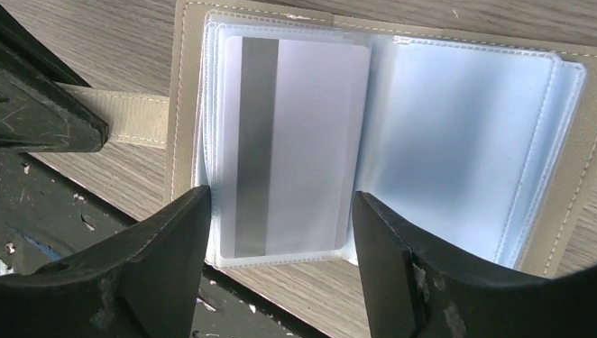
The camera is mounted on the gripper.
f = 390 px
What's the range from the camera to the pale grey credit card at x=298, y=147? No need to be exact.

About 15 centimetres.

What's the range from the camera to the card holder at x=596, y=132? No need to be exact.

About 13 centimetres.

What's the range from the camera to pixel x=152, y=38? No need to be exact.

About 20 centimetres.

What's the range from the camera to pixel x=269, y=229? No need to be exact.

About 16 centimetres.

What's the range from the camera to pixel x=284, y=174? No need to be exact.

About 15 centimetres.

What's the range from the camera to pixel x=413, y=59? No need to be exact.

About 14 centimetres.

